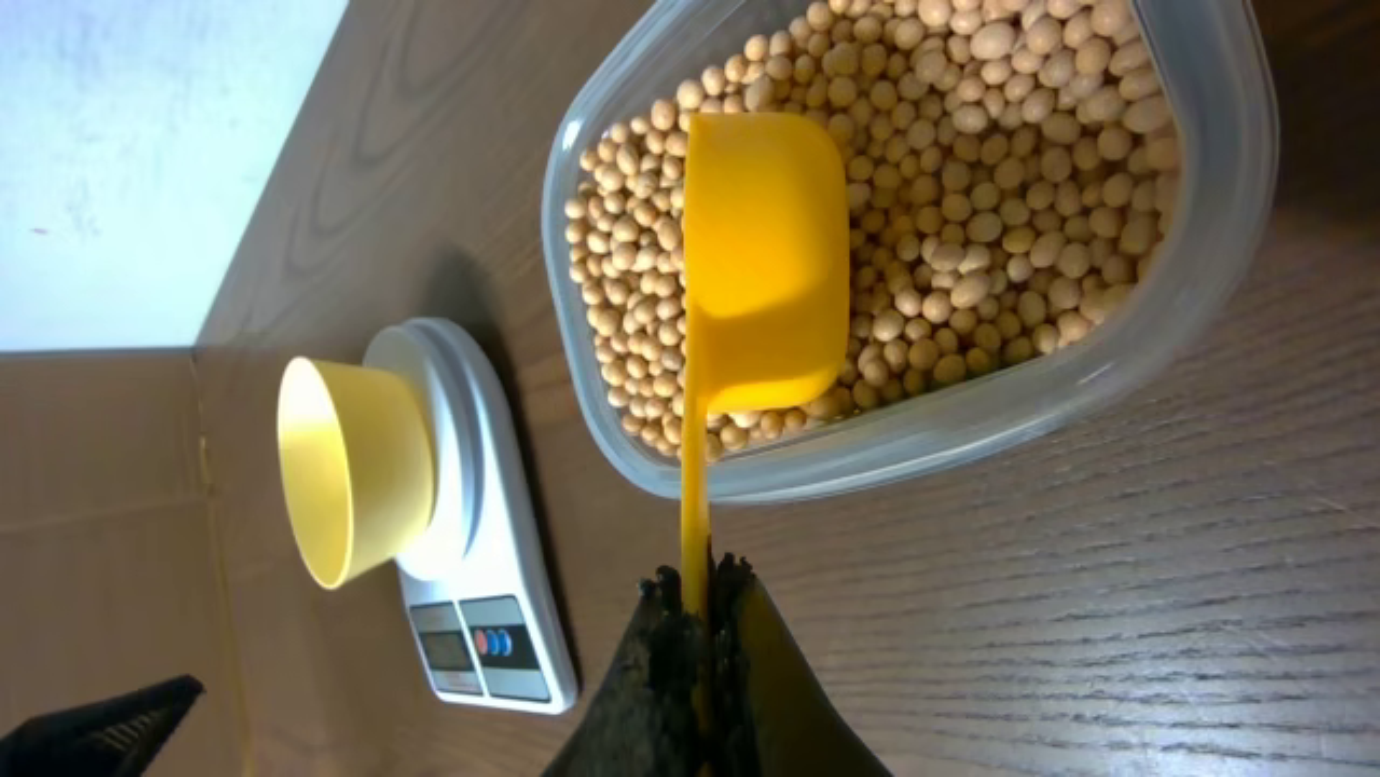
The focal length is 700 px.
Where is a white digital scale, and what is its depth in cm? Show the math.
Position in the image: (471, 570)
Edge pixels: (411, 320), (505, 706)
Apparent span = √((505 − 411)² + (706 − 320)²) = 397 px
Physical span ≈ 21.3 cm
Depth = focal length × physical span ÷ apparent span = 700 × 21.3 ÷ 397 = 37.6 cm
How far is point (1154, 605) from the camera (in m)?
0.17
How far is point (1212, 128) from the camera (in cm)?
9.5
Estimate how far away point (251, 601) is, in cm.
85.5
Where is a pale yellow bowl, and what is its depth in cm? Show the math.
Position in the image: (352, 421)
Edge pixels: (345, 366), (368, 568)
Apparent span = √((368 − 345)² + (568 − 366)²) = 203 px
Physical span ≈ 9.8 cm
Depth = focal length × physical span ÷ apparent span = 700 × 9.8 ÷ 203 = 33.8 cm
